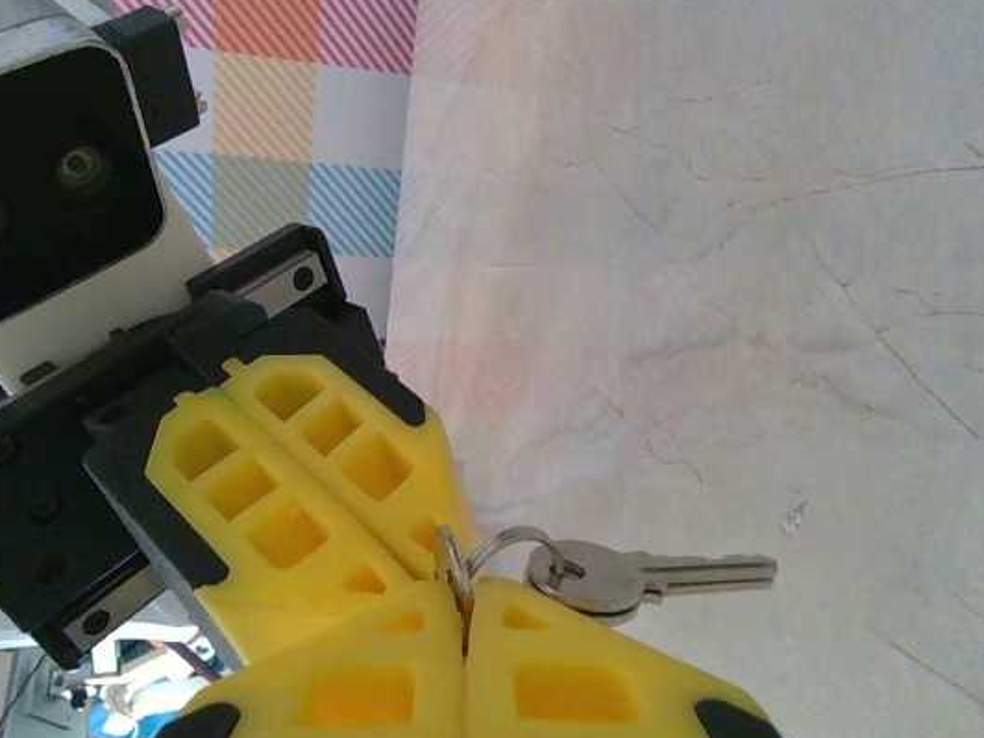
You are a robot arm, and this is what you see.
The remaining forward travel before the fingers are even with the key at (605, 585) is 0.9 cm.
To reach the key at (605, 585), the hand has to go right.
